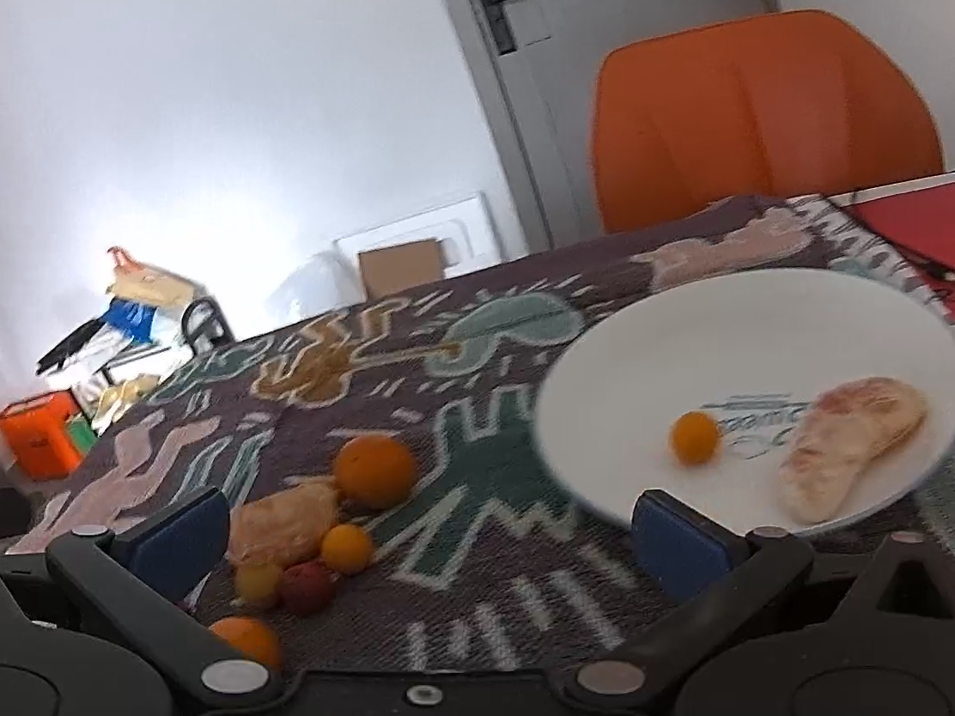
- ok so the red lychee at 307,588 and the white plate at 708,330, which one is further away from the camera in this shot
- Looks like the white plate.
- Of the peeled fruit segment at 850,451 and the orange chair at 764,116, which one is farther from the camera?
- That would be the orange chair.
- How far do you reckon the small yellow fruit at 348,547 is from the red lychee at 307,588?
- That's roughly 2.8 centimetres.
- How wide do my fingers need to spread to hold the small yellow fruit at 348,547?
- Something like 2.5 centimetres.
